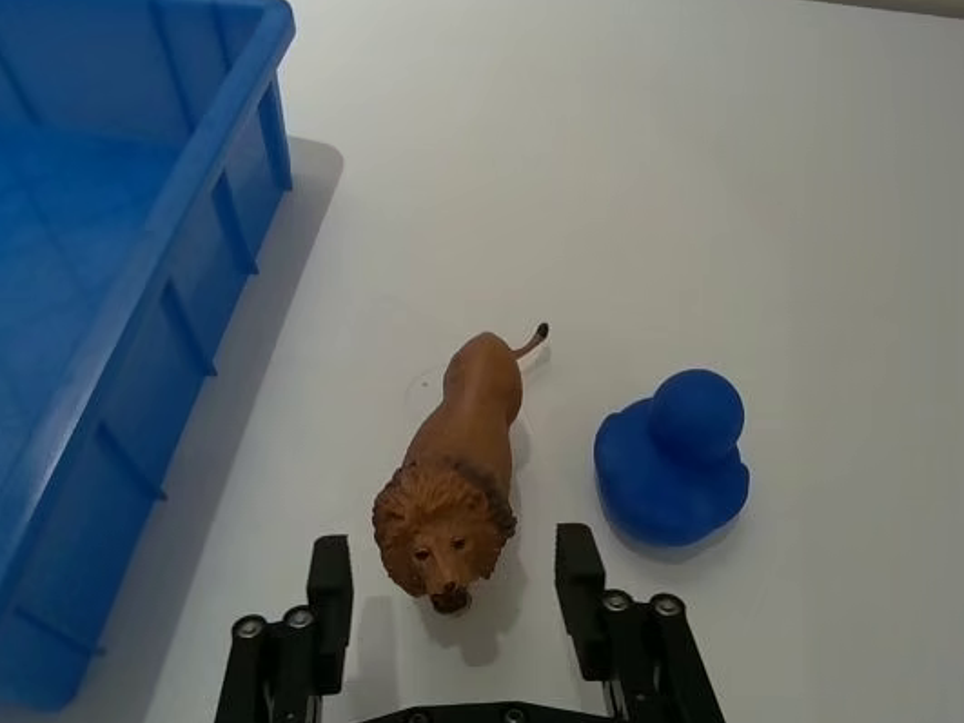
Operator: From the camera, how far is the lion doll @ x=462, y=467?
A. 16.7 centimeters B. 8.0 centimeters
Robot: A. 16.7 centimeters
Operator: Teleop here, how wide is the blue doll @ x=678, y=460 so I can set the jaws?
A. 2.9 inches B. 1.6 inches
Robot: B. 1.6 inches
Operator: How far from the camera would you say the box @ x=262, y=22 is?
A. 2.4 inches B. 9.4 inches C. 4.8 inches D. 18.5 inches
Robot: B. 9.4 inches
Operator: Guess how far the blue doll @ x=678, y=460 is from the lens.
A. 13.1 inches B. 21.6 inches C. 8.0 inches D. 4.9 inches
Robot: C. 8.0 inches
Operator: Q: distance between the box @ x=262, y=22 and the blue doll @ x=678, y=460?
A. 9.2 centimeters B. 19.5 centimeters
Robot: B. 19.5 centimeters
